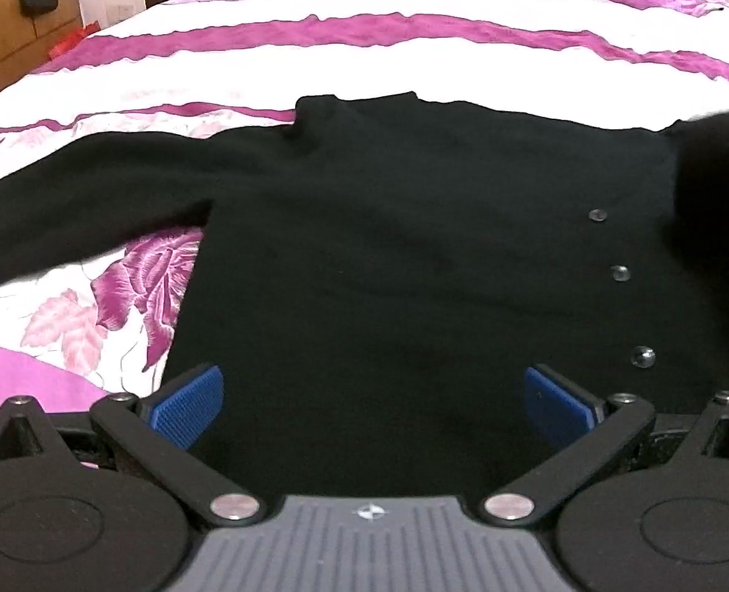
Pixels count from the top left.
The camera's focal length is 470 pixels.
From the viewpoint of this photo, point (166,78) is 44.7 cm away.
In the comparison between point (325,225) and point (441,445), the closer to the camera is point (441,445).
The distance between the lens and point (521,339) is 20.4 cm.
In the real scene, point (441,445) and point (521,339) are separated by 6.4 cm, point to point.
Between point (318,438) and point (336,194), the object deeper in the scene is point (336,194).
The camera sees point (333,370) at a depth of 19.5 cm.
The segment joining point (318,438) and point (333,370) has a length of 3.2 cm.
